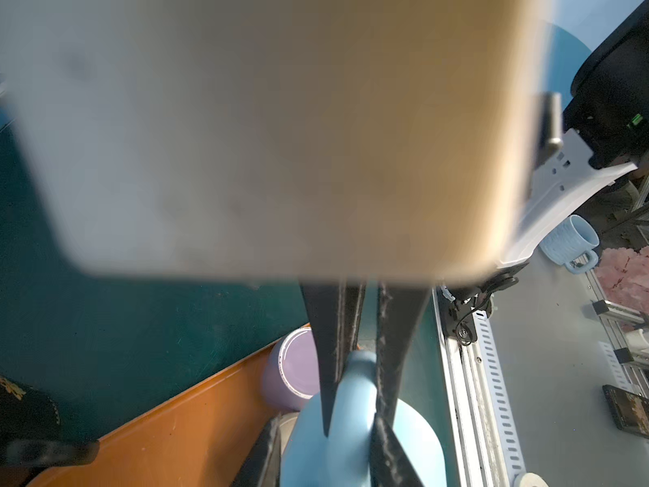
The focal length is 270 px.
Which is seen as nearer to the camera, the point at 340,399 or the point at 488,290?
the point at 340,399

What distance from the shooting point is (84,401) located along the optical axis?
0.273 metres

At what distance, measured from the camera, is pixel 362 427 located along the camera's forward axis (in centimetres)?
7.7

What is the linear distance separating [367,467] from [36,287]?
0.426 meters

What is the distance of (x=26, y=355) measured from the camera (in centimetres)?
27.9

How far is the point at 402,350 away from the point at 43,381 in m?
0.384

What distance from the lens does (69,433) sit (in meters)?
0.256

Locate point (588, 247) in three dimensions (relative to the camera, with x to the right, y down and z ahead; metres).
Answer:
(0.650, 0.011, 0.669)

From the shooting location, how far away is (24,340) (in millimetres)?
286

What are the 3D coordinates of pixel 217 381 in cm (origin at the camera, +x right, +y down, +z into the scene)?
(-13.2, 15.8, 32.2)

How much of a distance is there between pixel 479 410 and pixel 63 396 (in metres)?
0.555

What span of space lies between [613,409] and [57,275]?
3.113 feet

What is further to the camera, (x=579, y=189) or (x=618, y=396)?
(x=618, y=396)

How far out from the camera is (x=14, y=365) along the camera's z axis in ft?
0.892

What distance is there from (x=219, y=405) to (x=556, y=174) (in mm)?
469

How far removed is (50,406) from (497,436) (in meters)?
0.575

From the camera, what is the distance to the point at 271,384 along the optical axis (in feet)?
0.980

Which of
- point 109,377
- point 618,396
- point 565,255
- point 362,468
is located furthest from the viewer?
point 565,255

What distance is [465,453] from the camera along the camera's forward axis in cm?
37.5

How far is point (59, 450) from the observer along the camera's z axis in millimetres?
192

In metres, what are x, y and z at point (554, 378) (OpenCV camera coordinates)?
(0.451, 0.246, 0.510)

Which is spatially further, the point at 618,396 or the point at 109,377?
the point at 618,396

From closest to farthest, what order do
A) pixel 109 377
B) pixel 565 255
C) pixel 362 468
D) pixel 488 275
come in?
pixel 362 468, pixel 109 377, pixel 488 275, pixel 565 255
